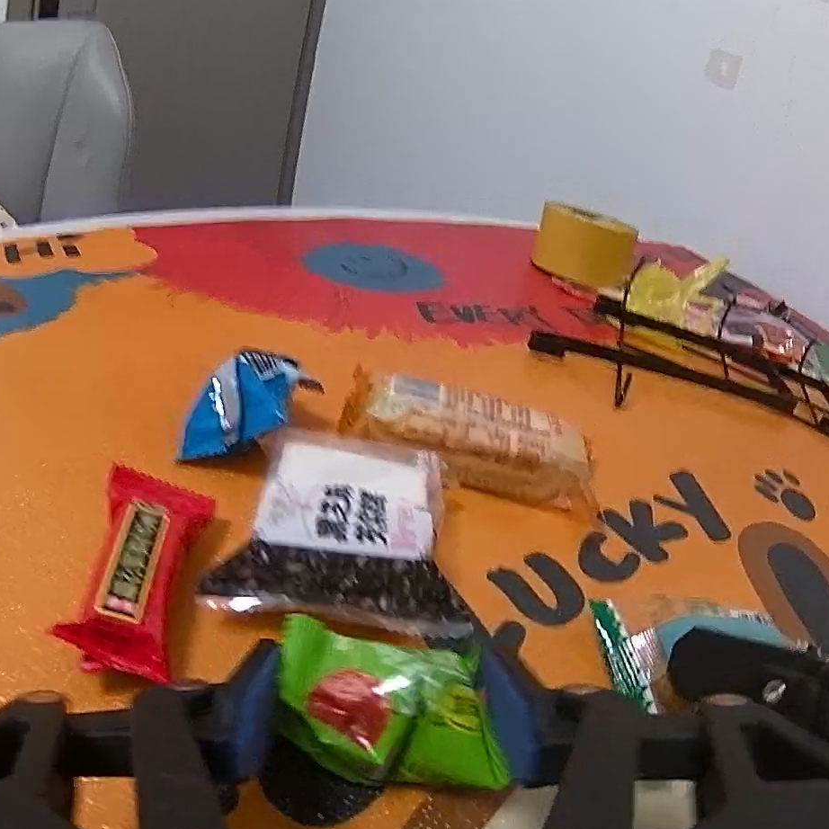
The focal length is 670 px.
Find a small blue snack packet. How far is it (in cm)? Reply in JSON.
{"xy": [240, 403], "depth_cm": 22.5}
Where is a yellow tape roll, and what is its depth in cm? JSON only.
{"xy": [580, 245], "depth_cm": 46.6}
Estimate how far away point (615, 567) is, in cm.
23.3
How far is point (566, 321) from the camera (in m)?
0.41
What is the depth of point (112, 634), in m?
0.15
